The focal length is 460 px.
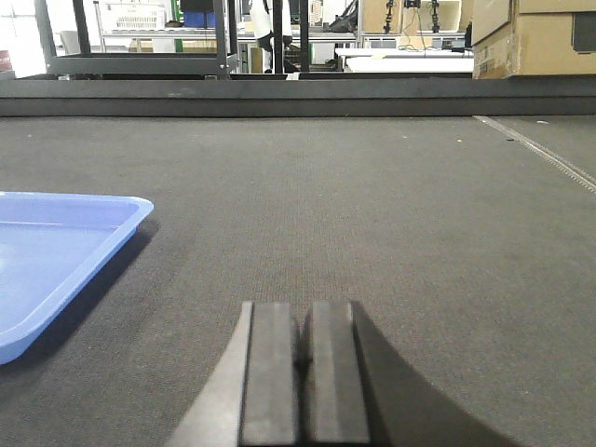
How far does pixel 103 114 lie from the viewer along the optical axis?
103.8 centimetres

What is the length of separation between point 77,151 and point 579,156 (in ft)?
2.720

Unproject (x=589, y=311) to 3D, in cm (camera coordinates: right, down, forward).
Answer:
(23.1, 8.2, 36.6)

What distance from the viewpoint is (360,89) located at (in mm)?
1007

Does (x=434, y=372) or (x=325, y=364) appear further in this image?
(x=434, y=372)

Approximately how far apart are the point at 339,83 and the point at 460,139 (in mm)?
296

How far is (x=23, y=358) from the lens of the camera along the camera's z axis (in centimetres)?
32.1

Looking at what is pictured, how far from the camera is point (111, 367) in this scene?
0.314 meters

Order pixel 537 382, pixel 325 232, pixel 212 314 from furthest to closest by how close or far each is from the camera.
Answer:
pixel 325 232
pixel 212 314
pixel 537 382

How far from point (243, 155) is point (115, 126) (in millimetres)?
355

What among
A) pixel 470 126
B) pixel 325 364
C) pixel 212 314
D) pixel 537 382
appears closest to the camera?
pixel 325 364

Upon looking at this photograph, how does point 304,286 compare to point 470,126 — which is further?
point 470,126

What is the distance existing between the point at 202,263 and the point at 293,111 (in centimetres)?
64.6

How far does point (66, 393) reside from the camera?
293 mm

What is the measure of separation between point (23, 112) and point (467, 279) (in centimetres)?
103.2

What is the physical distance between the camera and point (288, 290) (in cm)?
39.8

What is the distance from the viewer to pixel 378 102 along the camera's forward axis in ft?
3.323

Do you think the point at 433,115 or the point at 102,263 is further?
the point at 433,115

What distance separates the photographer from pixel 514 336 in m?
0.339

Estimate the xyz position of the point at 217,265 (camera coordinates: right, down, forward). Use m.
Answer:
(-0.076, 0.055, 0.439)

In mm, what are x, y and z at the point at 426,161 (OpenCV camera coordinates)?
(204, -74, 734)

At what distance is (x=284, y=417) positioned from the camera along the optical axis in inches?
3.02

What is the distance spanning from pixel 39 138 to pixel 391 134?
666mm
